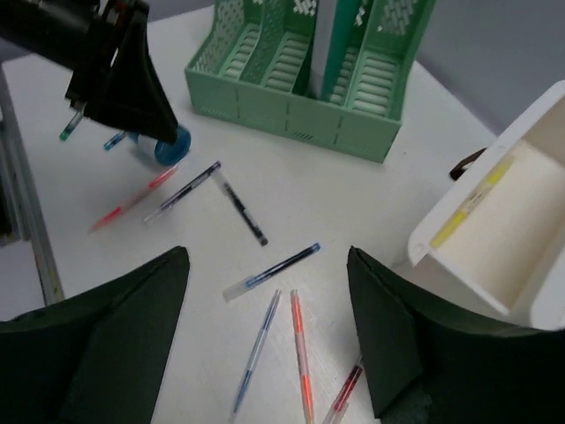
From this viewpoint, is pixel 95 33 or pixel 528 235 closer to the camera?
pixel 95 33

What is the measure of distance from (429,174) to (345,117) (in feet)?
0.56

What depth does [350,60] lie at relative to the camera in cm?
64.8

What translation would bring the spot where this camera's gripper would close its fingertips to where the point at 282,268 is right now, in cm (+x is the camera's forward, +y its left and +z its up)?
(30.7, -0.5, -5.0)

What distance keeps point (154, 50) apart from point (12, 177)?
0.34m

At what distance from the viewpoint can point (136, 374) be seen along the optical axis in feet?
0.31

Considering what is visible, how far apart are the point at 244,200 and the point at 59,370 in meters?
0.45

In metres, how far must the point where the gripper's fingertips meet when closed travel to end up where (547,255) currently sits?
0.20

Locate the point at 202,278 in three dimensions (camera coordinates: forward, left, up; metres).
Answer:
(0.448, 0.104, -0.080)

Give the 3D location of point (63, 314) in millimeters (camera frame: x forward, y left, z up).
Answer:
(76, 49, -22)

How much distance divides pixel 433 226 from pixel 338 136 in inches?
12.41

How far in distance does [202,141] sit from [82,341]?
0.52 meters

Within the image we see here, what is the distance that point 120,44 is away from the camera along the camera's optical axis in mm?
278

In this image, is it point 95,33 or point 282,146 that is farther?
point 282,146

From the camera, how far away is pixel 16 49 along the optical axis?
0.63 meters

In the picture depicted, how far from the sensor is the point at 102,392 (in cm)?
7.7

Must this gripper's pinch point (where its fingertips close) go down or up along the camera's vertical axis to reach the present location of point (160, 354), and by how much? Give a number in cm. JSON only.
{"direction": "down", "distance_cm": 2.8}

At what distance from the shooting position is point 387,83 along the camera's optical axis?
2.076 feet

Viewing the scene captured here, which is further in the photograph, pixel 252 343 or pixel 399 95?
pixel 399 95

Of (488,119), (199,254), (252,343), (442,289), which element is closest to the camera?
(442,289)

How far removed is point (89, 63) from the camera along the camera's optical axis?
0.28 m

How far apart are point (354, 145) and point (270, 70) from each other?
231mm

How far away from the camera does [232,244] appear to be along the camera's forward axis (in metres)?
0.47

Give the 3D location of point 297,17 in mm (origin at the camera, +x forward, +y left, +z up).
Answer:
(649, -29, 378)

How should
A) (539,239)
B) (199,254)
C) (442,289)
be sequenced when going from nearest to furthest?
(442,289)
(539,239)
(199,254)

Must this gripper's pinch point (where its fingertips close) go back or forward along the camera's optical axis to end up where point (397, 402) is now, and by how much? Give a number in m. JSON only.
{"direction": "back", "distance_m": 0.064}

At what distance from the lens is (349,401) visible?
38.8cm
